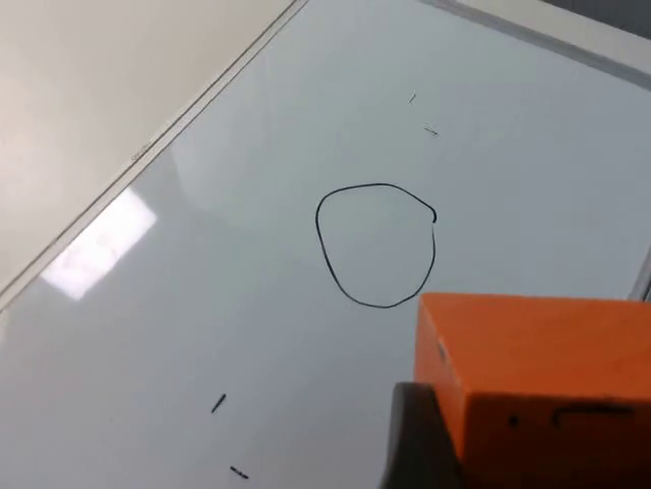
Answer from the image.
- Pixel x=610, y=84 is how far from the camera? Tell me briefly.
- Roughly 530 mm.
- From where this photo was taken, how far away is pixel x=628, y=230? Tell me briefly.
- I'd estimate 455 mm.
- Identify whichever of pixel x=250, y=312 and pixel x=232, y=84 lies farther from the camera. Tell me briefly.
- Pixel x=232, y=84 is further away.
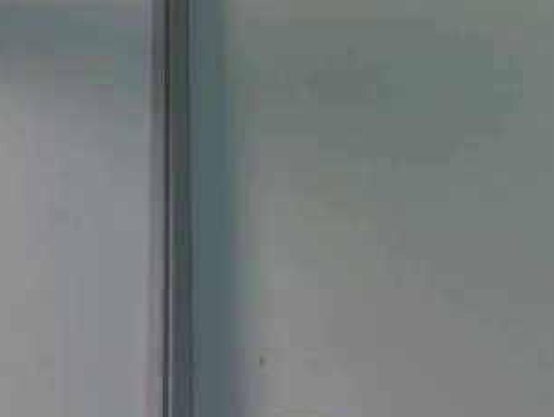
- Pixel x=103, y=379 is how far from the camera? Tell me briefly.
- Roughly 436 mm.
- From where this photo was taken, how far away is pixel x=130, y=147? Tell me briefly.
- I'd estimate 511 mm.
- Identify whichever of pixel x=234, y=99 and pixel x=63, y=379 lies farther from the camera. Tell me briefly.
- Pixel x=234, y=99 is further away.
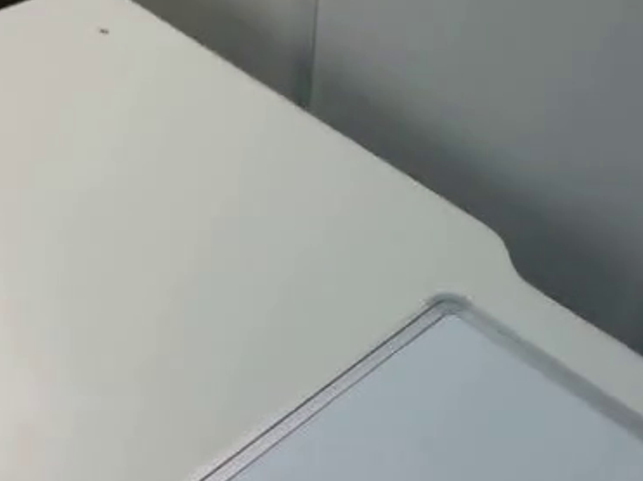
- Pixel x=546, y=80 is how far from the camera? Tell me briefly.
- Roughly 759 mm.
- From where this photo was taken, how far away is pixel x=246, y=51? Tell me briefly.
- I'd estimate 1003 mm.
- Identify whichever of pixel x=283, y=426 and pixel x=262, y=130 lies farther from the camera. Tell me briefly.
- Pixel x=262, y=130 is further away.
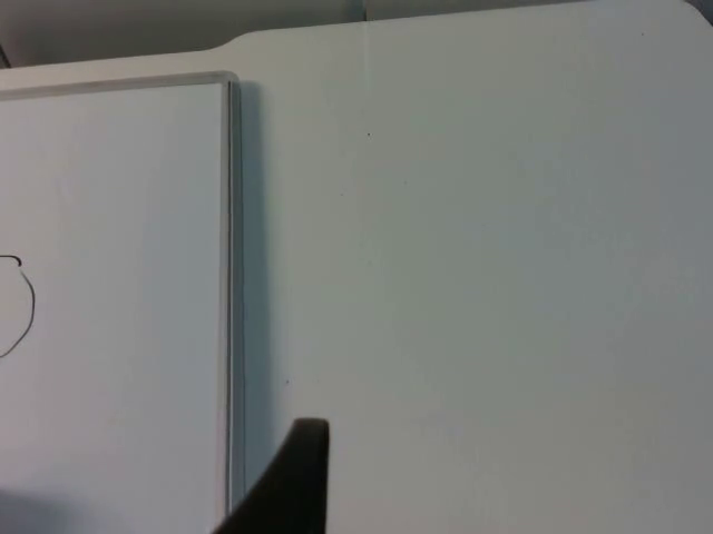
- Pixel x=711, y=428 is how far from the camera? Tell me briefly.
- Roughly 401 mm.
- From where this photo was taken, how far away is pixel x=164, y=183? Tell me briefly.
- I'd estimate 552 mm.
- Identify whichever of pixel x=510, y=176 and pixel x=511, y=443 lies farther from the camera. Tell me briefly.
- Pixel x=510, y=176 is further away.
